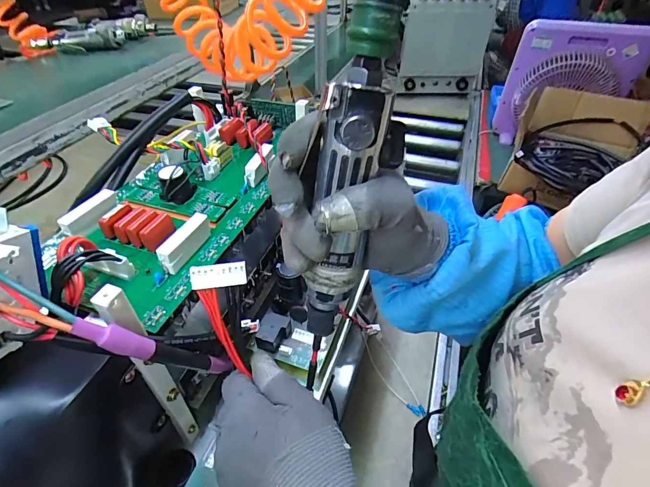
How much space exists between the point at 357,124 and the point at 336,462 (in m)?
0.192

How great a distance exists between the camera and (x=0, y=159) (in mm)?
485

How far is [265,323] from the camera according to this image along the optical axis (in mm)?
361

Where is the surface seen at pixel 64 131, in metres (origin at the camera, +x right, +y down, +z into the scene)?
(-0.411, -0.176, 0.556)

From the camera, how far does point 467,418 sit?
0.785ft

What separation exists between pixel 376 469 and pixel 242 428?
0.413 metres

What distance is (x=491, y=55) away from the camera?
5.416ft

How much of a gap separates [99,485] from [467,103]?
163.8 cm

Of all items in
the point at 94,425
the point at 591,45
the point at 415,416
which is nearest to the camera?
the point at 94,425

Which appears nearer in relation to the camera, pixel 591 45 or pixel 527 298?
pixel 527 298

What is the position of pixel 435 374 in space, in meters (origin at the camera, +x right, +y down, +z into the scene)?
(0.195, 0.233, 0.665)

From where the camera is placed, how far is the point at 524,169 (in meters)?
0.944

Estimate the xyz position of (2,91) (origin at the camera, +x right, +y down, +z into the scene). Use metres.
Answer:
(-0.701, -0.330, 0.761)

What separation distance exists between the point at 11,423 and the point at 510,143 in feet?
4.409

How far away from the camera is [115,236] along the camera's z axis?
0.932 ft

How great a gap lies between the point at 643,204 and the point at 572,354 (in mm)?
102

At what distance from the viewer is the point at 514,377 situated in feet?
0.760

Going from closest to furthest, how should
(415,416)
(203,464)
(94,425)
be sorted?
1. (94,425)
2. (203,464)
3. (415,416)

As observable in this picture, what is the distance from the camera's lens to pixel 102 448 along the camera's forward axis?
215mm

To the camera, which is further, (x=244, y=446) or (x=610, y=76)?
(x=610, y=76)

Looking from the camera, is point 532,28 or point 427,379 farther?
point 532,28

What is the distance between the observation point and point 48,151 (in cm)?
54.3

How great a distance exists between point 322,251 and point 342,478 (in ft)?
0.426
